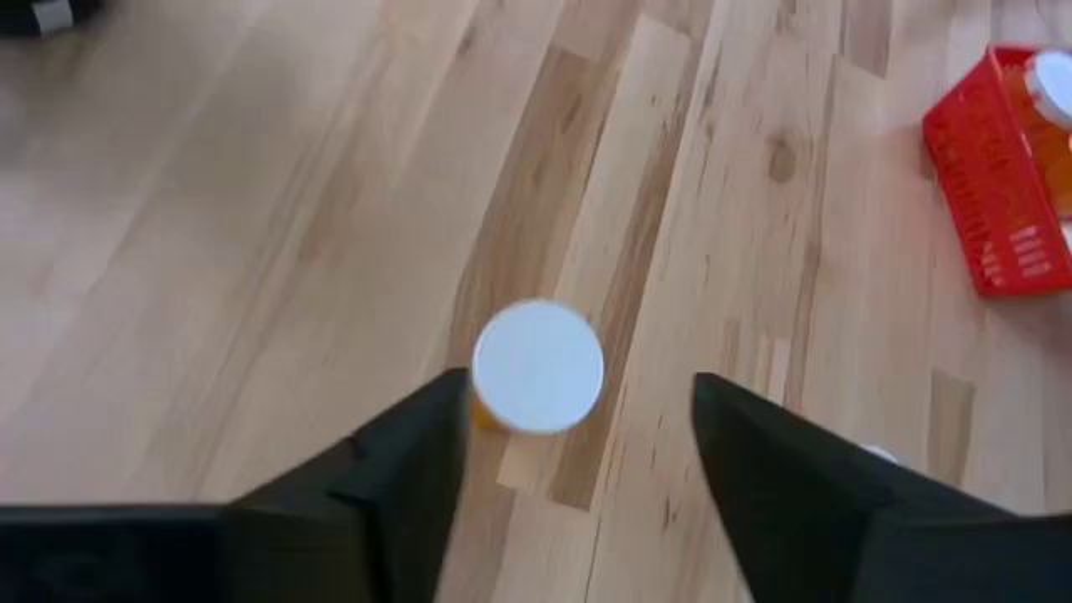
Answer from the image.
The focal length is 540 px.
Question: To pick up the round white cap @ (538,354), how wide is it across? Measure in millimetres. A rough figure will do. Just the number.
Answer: 45

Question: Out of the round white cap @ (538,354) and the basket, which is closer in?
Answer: round white cap

